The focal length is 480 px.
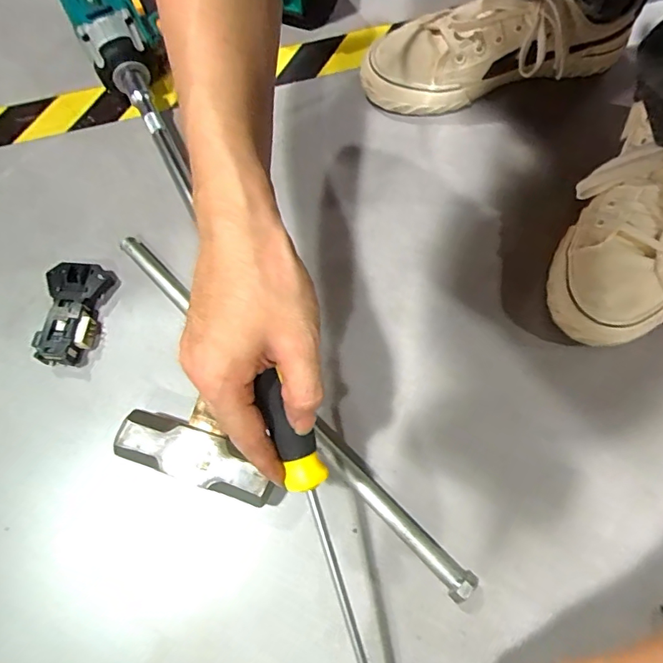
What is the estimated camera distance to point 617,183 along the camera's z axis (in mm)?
376

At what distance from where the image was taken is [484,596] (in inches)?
12.98

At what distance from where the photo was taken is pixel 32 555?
349 millimetres

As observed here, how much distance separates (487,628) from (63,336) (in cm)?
37.6

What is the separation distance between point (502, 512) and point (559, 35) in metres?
0.394

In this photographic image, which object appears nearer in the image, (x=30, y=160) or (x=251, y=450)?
(x=251, y=450)

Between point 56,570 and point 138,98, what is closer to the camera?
point 56,570

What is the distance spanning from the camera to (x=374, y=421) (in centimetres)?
37.2

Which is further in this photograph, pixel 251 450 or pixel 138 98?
pixel 138 98

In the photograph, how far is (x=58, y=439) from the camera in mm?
374

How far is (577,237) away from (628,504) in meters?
0.209

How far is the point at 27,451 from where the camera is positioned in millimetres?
368

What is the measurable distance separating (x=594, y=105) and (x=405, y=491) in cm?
42.1

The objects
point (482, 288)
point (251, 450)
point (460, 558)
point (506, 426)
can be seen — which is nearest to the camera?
point (251, 450)

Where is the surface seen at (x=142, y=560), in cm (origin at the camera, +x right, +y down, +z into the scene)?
(-14.4, 17.5, 36.5)

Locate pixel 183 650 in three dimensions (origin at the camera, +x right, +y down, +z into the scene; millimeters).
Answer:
(-109, 234, 350)

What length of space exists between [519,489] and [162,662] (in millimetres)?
293

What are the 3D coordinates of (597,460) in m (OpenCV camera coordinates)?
(0.205, 0.099, 0.368)

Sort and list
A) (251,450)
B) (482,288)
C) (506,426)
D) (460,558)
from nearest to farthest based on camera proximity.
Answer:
(251,450) < (460,558) < (506,426) < (482,288)

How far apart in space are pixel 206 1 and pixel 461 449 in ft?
1.083

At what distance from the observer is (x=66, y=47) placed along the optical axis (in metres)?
0.568

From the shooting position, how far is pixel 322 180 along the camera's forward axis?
0.444m

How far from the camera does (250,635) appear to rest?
0.342 metres
